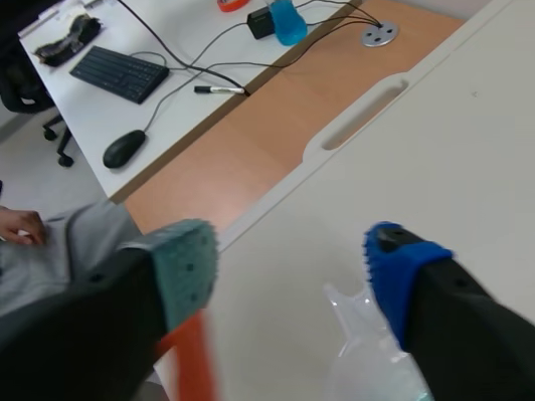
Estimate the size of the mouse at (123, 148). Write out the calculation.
Real size ≈ 10.6 cm
Edges: (106, 166), (141, 130)
Apparent size = √((141 − 106)² + (166 − 130)²) = 50 px
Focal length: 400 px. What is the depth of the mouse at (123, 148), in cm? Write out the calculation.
Depth = focal length × real size / apparent size = 400 × 10.6 / 50 = 84.8 cm
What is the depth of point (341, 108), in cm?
71.2
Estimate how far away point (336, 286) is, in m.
0.282
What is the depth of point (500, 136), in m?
0.305
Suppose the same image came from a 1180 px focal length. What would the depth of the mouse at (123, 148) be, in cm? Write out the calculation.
Depth = focal length × real size / apparent size = 1180 × 10.6 / 50 = 250.2 cm
